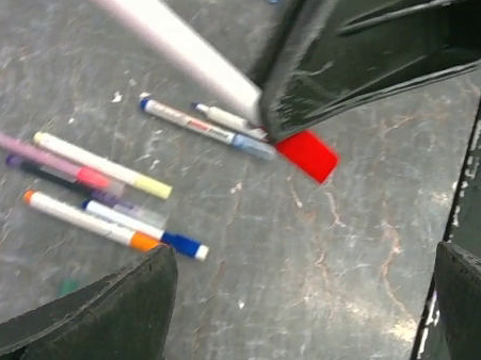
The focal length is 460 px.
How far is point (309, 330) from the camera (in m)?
0.40
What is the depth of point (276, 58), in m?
0.14
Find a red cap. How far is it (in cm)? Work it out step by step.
Pixel: (304, 149)
Edge pixels: (297, 165), (318, 138)
Size in the image = √((318 - 297)² + (165 - 138)²) = 34 px
Physical size ≈ 1.1 cm
Depth = focal length × physical size / size in the image = 460 × 1.1 / 34 = 14.9 cm
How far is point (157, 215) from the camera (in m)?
0.40
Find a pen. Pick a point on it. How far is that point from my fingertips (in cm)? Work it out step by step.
Where the fingertips would meet: pixel (304, 256), depth ≈ 14.9 cm
Pen: pixel (157, 109), depth ≈ 43.4 cm
Ahead = object depth - fingertip depth = 43.4 - 14.9 = 28.5 cm
Right of the fingertips ≈ -14.2 cm
Down from the fingertips ≈ -10.3 cm
Distance = √(ahead² + right² + down²) = √(28.5² + (-14.2)² + (-10.3)²) = 33.5 cm
